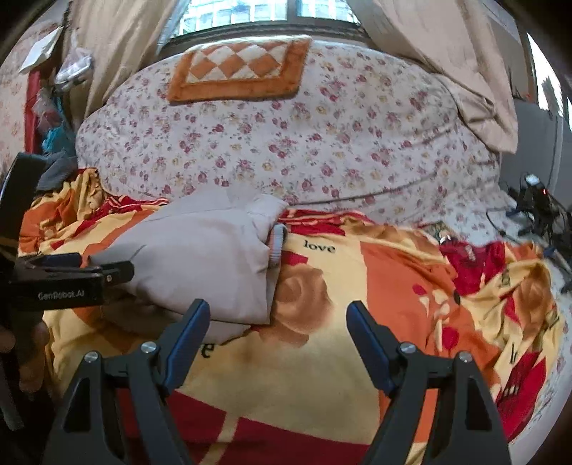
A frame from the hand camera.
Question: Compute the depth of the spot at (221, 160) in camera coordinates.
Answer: 506 millimeters.

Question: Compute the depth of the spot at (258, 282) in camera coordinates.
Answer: 195 millimeters.

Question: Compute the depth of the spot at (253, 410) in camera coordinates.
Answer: 139 millimeters.

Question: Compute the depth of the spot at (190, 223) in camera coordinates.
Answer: 252 millimeters.

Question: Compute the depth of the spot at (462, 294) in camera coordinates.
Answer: 254 millimeters.

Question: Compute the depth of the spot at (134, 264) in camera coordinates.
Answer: 196 millimeters.

